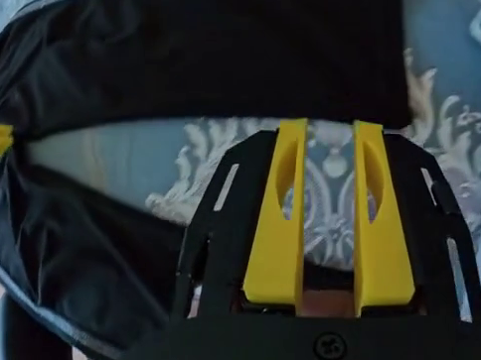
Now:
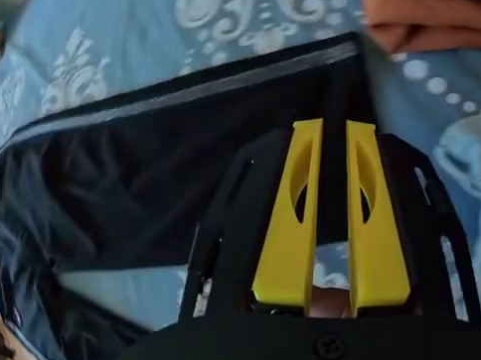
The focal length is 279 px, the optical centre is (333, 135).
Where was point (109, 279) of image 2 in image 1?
[101, 140]
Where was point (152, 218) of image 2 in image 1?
[176, 64]
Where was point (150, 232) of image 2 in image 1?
[169, 79]
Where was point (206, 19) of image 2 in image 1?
out of view
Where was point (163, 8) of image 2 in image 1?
out of view
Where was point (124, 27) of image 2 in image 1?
out of view
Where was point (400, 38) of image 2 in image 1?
out of view
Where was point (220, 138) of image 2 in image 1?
out of view
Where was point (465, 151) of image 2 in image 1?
out of view
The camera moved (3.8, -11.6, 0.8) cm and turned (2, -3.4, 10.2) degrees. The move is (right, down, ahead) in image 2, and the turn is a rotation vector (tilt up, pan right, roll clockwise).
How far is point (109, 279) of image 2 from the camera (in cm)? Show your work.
In image 1: (101, 140)
Lens distortion: too large to triangulate
Depth: about 24.5 cm
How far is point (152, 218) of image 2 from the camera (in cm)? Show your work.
In image 1: (176, 64)
Lens distortion: too large to triangulate
Depth: about 23.9 cm
